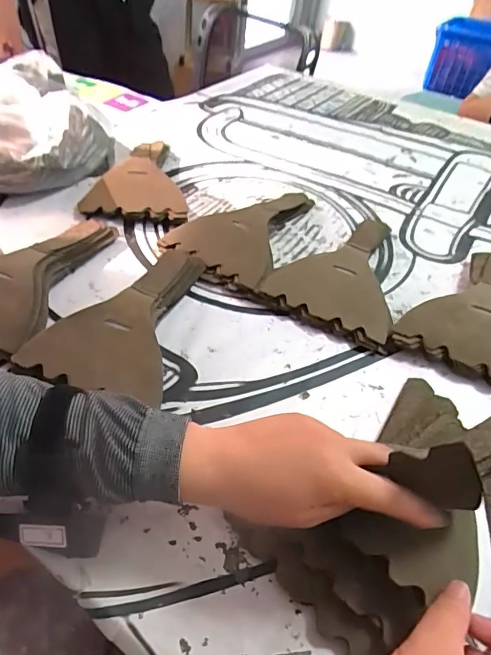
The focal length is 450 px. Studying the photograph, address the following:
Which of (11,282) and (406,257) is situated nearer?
(11,282)

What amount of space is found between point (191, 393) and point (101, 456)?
170mm

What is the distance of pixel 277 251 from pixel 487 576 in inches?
17.65

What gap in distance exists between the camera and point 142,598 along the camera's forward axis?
29.5 centimetres

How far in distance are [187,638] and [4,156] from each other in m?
0.65

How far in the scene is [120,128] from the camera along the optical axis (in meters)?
0.96

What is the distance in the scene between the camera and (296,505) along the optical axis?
0.28 m

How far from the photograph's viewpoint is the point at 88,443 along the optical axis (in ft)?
0.91

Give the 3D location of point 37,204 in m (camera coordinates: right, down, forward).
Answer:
(-0.316, -0.182, 0.669)

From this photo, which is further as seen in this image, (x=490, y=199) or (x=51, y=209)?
(x=490, y=199)

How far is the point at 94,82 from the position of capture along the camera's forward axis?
3.779 ft

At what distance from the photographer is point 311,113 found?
1142mm

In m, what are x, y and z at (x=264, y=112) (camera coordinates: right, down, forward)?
(0.033, -0.482, 1.099)

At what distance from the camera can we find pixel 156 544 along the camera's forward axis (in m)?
0.32

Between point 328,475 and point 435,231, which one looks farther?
point 435,231

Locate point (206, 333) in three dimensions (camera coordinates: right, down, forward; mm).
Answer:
(-47, 9, 512)

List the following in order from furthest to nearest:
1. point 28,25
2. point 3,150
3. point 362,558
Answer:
point 28,25
point 3,150
point 362,558

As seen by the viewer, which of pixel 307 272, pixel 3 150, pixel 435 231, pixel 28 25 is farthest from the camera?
pixel 28 25

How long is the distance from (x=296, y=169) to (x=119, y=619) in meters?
0.79

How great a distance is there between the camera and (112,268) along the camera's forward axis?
22.58 inches

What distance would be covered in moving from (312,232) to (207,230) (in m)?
0.17

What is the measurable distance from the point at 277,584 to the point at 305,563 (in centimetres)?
2.7

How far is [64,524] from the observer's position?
28.5 cm
